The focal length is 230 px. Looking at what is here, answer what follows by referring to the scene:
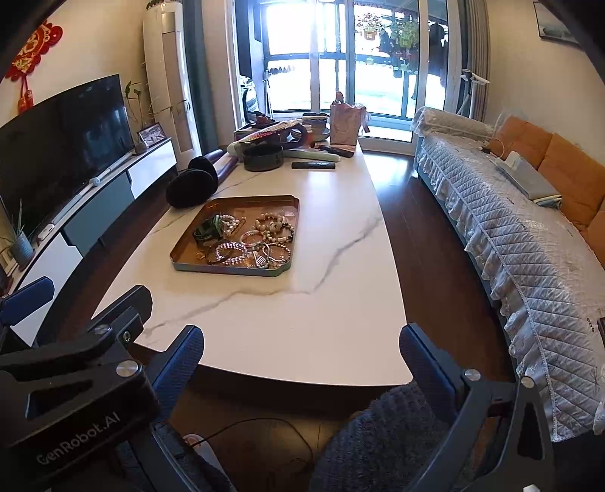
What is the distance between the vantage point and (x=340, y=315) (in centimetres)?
34.4

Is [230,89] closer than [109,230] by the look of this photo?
No

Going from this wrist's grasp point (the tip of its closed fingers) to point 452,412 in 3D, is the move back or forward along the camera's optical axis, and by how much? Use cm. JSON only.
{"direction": "back", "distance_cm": 7.5}

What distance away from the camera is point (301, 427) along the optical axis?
53.4 cm

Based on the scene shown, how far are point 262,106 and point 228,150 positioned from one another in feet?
8.888

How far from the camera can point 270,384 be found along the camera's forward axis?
0.288 meters

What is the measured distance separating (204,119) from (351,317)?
91.89 inches

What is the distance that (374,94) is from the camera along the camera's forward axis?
238.7 centimetres

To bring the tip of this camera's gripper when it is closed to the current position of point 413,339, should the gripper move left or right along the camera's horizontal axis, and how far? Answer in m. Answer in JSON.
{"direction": "right", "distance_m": 0.049}

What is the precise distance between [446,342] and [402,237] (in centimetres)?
59.1

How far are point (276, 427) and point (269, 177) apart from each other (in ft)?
2.488

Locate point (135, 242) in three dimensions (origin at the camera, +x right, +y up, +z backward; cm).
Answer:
(-104.3, 9.4, -118.8)

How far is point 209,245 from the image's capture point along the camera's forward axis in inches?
18.45

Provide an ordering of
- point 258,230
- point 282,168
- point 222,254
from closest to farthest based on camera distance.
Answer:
point 222,254 < point 258,230 < point 282,168

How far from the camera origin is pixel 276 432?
1.714 ft

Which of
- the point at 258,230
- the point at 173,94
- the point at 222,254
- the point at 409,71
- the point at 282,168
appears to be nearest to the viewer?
the point at 222,254

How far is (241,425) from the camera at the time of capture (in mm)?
534

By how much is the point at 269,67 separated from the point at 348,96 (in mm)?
1865

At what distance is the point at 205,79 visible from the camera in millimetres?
1606

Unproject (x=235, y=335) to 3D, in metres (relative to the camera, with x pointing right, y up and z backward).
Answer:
(-0.098, -0.117, -0.321)

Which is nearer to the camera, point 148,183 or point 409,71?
point 148,183

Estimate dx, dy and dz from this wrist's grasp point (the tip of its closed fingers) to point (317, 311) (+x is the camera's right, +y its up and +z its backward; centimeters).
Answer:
(2.4, -4.7, -22.1)

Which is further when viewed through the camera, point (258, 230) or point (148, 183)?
point (148, 183)

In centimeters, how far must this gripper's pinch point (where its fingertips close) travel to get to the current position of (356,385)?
20.0

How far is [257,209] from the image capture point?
56.5cm

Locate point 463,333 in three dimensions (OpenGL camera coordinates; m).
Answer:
(0.615, -0.289, -0.691)

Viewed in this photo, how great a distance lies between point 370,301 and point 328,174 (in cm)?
48.5
